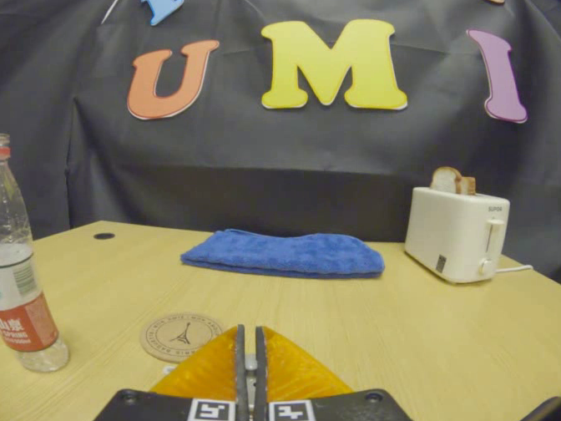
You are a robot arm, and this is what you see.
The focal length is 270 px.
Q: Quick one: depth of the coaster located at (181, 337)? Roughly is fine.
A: About 24 cm from the camera.
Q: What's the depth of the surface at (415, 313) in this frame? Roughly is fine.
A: Close to 30 cm.
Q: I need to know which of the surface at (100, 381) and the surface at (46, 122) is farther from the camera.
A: My answer is the surface at (46, 122).
